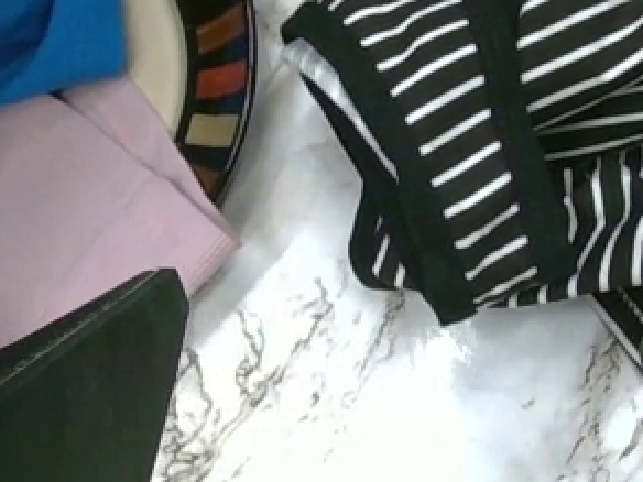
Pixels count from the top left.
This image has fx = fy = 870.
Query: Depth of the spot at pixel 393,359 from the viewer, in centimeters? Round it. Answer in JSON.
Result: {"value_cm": 31}
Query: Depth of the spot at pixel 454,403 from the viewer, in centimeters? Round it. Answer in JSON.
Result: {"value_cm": 30}
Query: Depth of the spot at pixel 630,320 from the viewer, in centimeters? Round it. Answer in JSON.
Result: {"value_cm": 28}
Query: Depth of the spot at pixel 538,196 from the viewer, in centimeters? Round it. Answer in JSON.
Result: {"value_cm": 24}
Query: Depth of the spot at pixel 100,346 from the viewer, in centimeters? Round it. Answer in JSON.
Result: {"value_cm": 13}
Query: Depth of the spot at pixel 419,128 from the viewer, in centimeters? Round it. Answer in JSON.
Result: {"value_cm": 24}
